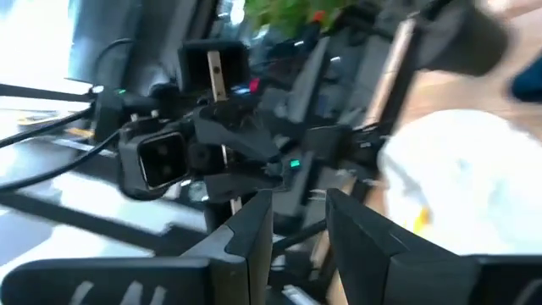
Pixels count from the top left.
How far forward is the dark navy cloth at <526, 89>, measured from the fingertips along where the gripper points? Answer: Approx. 221 mm.
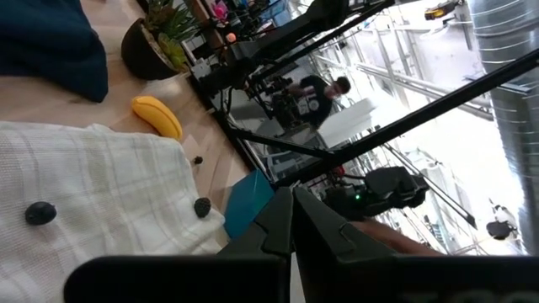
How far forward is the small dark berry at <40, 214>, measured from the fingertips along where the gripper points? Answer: Approx. 50 mm.
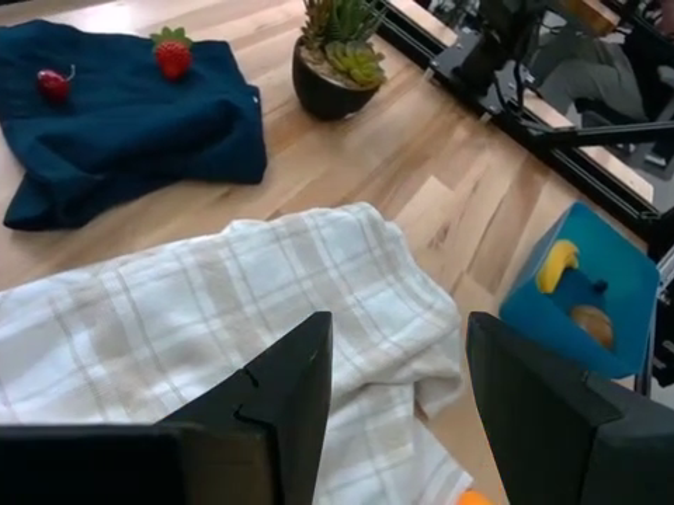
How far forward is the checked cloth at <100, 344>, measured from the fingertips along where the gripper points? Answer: Approx. 139 mm.
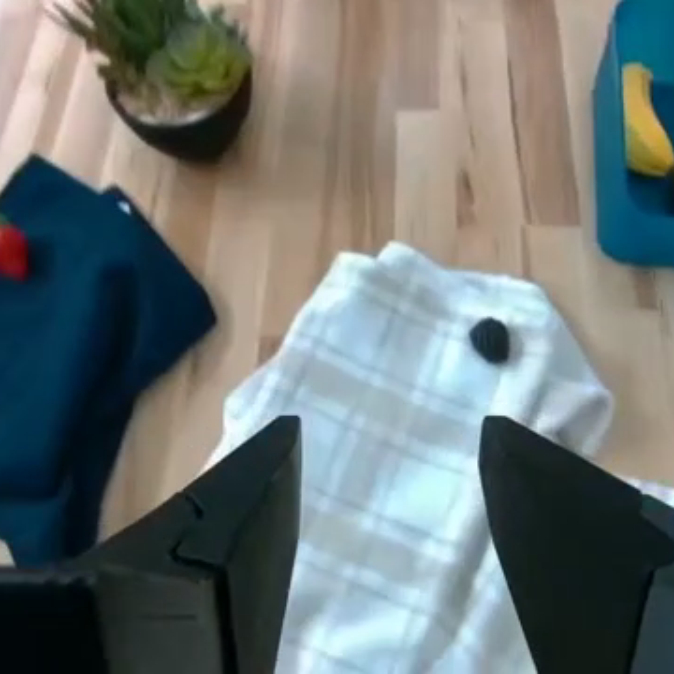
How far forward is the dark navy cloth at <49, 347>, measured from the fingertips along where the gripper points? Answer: Approx. 254 mm.
